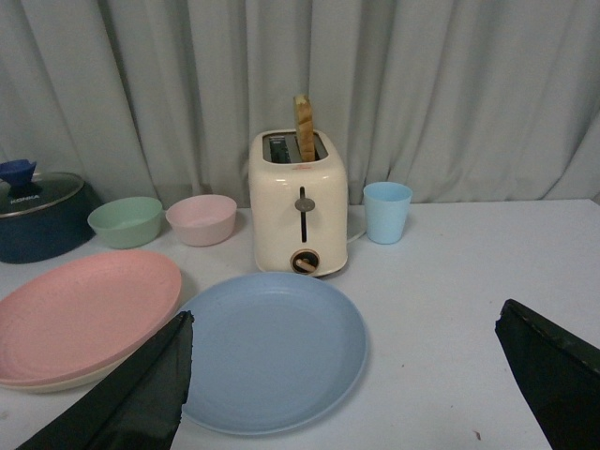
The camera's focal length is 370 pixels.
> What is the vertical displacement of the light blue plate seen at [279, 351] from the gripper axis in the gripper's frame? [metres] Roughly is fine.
0.26 meters down
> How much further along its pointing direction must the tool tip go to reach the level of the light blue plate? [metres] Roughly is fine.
0.22 meters
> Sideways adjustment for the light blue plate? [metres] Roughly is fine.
0.03 meters left
